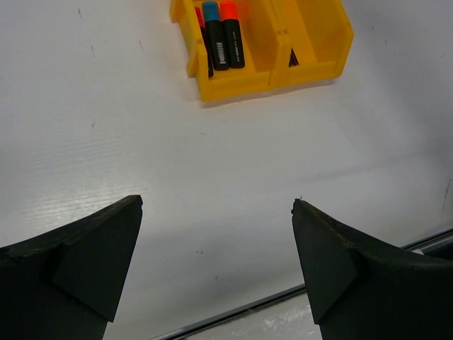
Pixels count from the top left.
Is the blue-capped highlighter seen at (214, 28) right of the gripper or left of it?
left

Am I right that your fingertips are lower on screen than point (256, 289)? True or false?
false

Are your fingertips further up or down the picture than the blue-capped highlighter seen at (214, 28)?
down

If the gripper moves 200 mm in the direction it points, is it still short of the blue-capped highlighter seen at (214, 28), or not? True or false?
true

